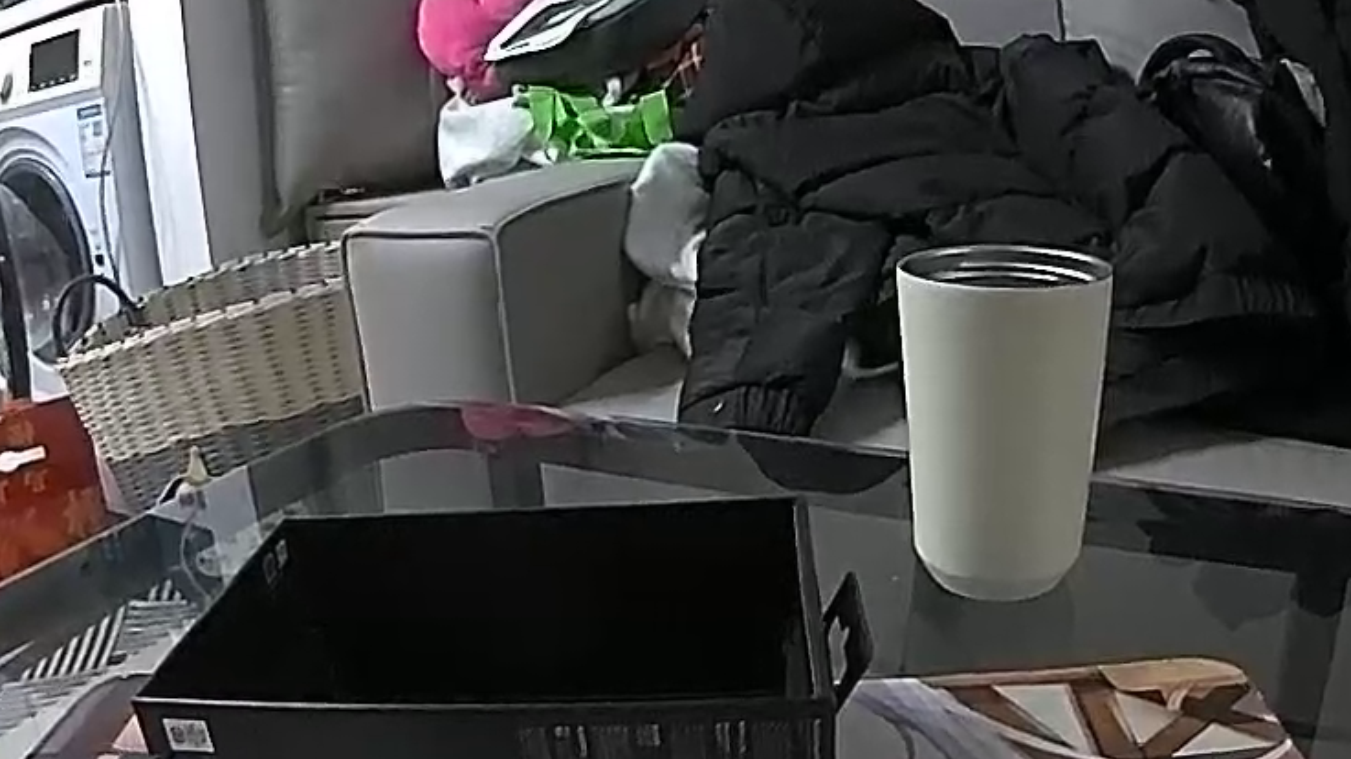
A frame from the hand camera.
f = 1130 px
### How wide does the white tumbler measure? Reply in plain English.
Approximately 73 millimeters.

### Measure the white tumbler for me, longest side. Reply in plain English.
Best guess, 145 millimeters.

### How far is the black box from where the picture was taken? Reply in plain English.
250 millimeters, roughly.

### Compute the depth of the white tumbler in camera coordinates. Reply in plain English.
The camera is 385 millimeters from the white tumbler.

